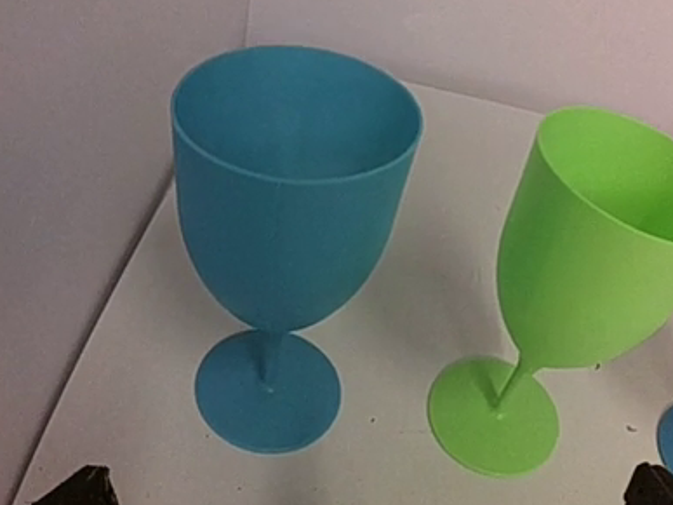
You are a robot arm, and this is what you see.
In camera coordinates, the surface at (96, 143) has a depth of 27.6 cm.
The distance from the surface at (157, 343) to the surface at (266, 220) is 17.1 cm.
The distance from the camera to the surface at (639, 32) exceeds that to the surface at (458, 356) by 17.3 cm.
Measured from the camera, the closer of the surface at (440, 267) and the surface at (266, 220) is the surface at (266, 220).
